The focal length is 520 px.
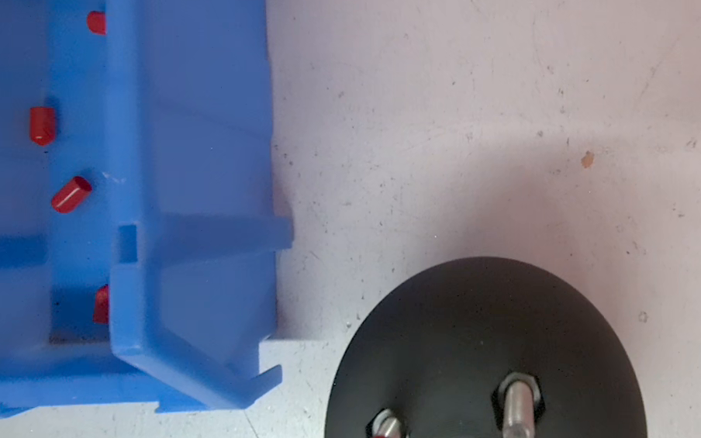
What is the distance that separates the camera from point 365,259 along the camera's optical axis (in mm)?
279

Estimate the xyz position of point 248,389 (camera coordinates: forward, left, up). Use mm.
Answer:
(237, 38, -65)

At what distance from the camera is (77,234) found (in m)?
0.331

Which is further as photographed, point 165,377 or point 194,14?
point 194,14

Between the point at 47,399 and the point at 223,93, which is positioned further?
the point at 47,399

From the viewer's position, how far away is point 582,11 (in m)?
0.241

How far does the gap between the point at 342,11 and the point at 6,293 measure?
21.4 cm

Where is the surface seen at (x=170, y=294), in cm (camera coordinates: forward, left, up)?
(20.2, 5.7, -2.4)

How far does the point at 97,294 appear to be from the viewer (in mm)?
320

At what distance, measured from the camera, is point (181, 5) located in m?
0.219

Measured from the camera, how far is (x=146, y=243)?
18.7cm

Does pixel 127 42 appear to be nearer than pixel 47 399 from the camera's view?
Yes

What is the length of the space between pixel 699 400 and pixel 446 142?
6.82 inches

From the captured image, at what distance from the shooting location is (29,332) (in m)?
0.324

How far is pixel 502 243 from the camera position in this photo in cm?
25.5

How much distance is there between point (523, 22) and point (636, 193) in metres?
0.100

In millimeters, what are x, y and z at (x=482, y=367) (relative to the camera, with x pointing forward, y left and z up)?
(154, -40, -41)

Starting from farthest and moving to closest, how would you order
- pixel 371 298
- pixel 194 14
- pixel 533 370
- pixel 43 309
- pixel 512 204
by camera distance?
pixel 43 309 → pixel 371 298 → pixel 512 204 → pixel 194 14 → pixel 533 370

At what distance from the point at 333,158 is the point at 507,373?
16.1 centimetres

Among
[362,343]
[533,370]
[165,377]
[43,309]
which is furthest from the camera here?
[43,309]

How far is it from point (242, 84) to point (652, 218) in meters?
0.206

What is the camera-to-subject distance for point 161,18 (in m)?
0.206

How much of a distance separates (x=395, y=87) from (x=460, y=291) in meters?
0.137
